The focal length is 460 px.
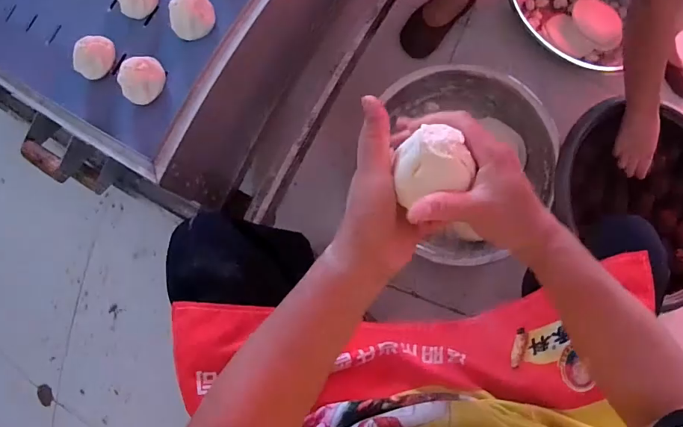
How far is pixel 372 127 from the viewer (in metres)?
0.335

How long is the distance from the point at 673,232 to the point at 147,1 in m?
1.055

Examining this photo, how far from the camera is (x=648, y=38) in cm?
57.9

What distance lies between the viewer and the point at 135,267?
0.886m

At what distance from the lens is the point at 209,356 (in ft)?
1.531

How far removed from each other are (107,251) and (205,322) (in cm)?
55.6

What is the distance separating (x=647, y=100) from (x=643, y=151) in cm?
10.5

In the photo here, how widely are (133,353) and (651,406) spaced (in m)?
0.926

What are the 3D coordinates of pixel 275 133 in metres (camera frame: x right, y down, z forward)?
(-0.108, -0.128, 0.732)

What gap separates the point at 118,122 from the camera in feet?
1.898

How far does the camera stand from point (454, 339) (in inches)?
21.36

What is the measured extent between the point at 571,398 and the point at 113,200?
923mm

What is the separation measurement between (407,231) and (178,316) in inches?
10.83

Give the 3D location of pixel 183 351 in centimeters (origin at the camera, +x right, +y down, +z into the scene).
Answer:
(-17.7, 14.7, 46.7)

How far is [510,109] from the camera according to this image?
0.864m

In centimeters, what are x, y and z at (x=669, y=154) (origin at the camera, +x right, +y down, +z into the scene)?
(70.3, -13.2, 80.9)

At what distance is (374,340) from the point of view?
1.776 feet

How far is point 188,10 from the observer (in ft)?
1.821
